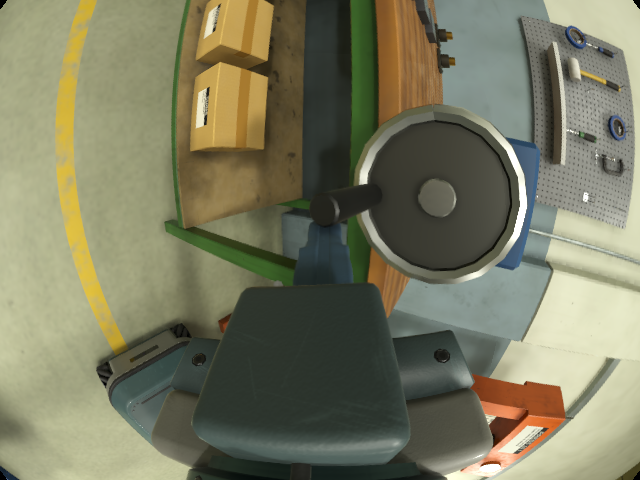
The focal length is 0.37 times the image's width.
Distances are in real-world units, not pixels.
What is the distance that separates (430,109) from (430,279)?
0.468ft

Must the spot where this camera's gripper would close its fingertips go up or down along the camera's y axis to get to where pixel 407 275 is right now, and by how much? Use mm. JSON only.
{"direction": "down", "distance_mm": 39}

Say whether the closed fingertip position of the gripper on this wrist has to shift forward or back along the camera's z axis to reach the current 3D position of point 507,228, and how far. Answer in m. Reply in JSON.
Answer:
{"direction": "back", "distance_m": 0.023}

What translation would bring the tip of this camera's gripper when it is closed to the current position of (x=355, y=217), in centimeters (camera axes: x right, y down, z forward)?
(4.9, -2.7, 18.4)

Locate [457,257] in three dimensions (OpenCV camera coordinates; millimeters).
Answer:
(117, 15, 178)

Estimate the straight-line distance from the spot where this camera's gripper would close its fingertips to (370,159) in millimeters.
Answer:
78

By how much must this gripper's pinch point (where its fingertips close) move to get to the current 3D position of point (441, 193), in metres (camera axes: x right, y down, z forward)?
(0.092, -0.030, 0.000)

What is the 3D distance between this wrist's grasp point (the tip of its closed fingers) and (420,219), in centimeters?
8.5

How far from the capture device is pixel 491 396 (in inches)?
24.51

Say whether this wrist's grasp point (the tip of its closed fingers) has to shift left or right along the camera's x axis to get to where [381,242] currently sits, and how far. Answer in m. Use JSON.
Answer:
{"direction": "right", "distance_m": 0.052}

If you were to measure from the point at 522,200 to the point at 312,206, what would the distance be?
15.8cm

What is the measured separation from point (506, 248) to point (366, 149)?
0.14 metres

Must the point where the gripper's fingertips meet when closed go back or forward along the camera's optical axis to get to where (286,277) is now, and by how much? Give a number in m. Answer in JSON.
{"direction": "forward", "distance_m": 0.303}

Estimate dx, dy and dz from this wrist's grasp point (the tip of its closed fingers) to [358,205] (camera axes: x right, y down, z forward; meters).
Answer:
(0.023, -0.017, -0.008)

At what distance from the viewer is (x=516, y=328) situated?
793mm

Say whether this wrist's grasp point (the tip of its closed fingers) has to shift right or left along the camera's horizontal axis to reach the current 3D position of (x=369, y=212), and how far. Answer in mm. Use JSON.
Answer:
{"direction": "right", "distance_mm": 41}

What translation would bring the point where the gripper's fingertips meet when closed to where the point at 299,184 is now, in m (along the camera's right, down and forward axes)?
(-0.107, -0.272, 1.002)

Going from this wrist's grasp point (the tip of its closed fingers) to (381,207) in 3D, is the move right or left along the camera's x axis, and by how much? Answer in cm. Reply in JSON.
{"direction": "right", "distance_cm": 5.1}

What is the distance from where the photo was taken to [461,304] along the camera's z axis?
938 mm

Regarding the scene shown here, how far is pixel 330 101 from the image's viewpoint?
1.13 m
